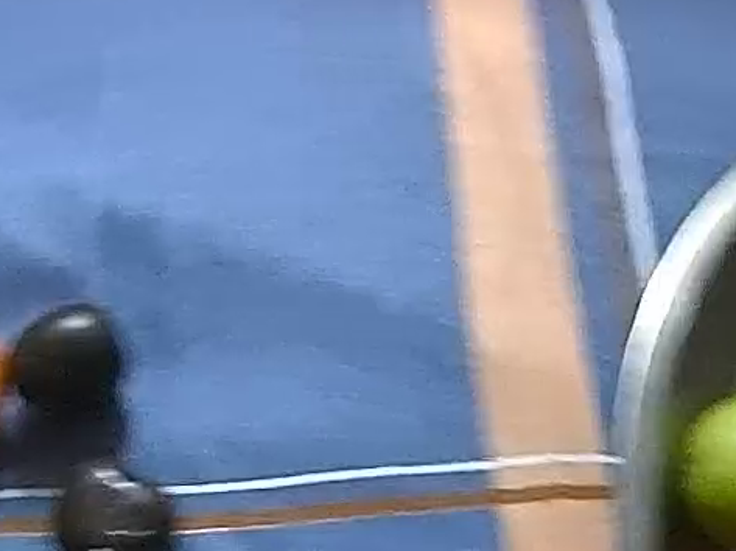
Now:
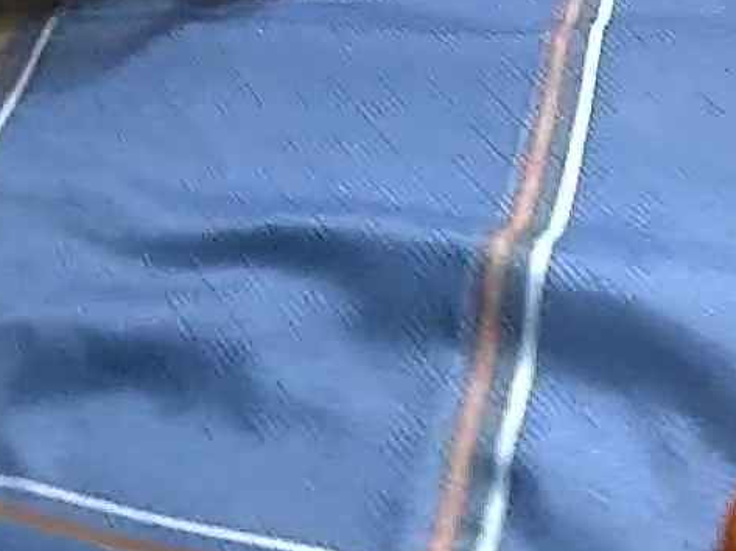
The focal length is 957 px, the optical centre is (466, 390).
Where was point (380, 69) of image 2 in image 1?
out of view
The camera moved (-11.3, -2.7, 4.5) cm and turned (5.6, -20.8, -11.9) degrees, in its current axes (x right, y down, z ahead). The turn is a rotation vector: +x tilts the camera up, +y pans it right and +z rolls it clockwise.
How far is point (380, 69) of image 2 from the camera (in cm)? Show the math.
In image 1: out of view, so can't triangulate
Depth by eye ≈ 27.7 cm
